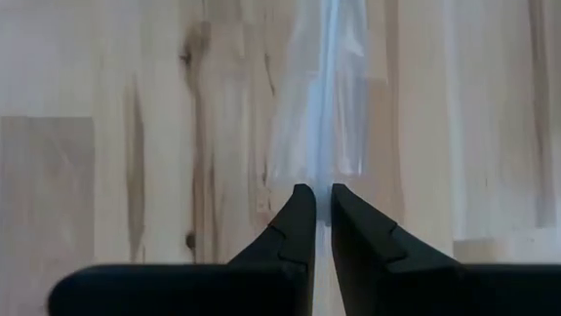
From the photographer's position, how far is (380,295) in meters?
0.06

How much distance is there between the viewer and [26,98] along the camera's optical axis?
17.0cm

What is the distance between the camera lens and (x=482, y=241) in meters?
0.21

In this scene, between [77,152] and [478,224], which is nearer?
[77,152]

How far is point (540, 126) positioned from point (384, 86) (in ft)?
0.42

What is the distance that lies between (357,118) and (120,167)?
0.472 feet

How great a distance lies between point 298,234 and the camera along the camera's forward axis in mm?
69

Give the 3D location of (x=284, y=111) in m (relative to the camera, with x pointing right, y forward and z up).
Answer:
(0.003, 0.193, 0.029)

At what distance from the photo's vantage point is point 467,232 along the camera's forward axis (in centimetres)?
21.4

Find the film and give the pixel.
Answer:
(321, 103)

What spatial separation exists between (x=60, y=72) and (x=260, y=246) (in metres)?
0.17

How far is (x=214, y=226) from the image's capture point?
0.19 meters

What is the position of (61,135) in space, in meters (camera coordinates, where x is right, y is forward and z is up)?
(-0.118, 0.173, 0.013)

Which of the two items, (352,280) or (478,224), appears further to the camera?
(478,224)

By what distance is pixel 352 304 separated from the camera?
81 millimetres

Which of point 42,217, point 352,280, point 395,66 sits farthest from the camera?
point 395,66

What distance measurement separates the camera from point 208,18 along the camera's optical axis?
18.6cm

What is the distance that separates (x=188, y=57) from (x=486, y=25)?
0.687ft
